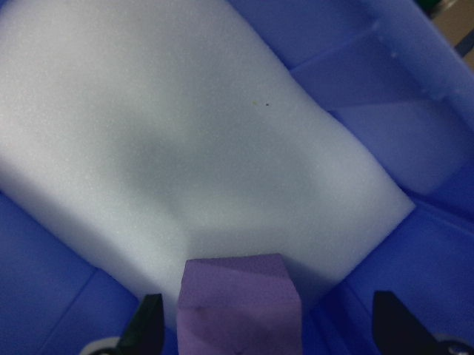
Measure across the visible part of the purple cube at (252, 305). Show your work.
Physical span ≈ 5.8 cm
Opposite edges: (178, 305), (301, 305)
Span in the image = 301 - 178 = 123 px
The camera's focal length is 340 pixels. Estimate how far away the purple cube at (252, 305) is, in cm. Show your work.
Distance from the camera = focal length * physical span / span in the image = 340 * 5.8 / 123 = 16.0 cm
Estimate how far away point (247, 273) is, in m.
0.194
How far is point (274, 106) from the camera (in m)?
0.205
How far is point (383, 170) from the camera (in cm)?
21.5
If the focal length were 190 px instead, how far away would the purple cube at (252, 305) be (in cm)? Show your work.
Distance from the camera = focal length * physical span / span in the image = 190 * 5.8 / 123 = 9.0 cm
